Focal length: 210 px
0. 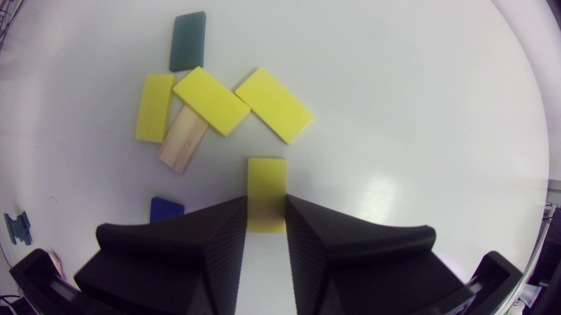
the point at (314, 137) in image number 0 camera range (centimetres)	11.8
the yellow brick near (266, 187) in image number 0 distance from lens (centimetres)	12.8
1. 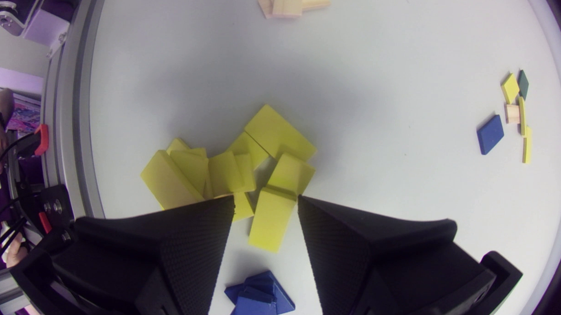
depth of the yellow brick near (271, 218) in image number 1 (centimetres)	12.1
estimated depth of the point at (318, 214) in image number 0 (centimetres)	8.7
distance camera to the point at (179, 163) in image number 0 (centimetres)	10.9
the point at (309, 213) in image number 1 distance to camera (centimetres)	11.7
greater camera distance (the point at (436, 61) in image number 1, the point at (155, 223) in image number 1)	point at (436, 61) in image number 1
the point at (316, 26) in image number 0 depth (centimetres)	11.6
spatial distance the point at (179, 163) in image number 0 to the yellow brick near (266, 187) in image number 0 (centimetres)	5.4
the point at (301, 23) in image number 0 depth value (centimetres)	11.5
